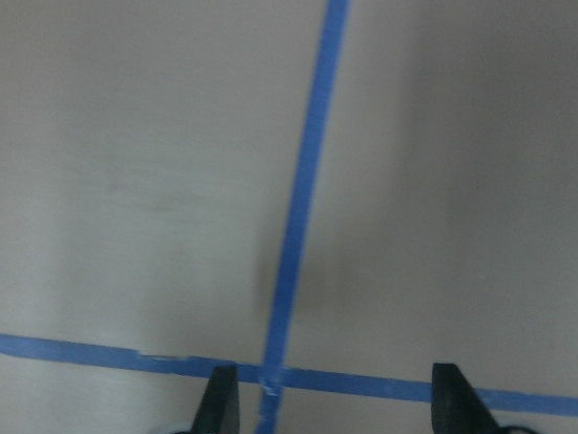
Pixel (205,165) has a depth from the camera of 23 cm.
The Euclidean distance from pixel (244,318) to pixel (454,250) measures 11 cm.
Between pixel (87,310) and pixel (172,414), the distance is 6 cm.
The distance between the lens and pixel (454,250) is 23 cm.
